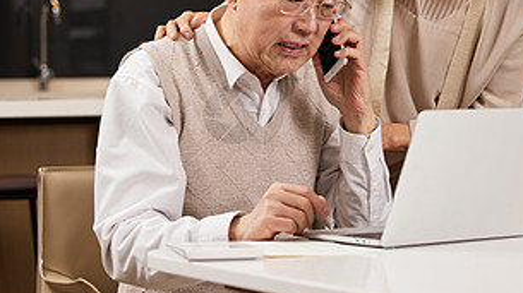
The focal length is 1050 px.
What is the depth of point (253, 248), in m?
1.385
